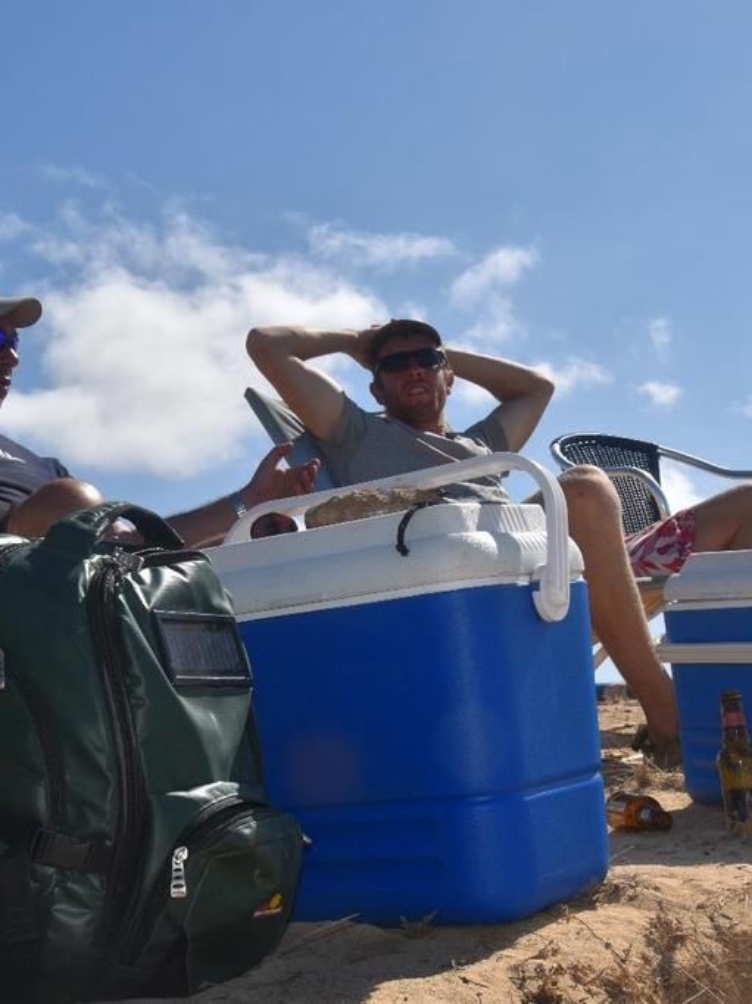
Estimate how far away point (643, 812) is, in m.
3.262
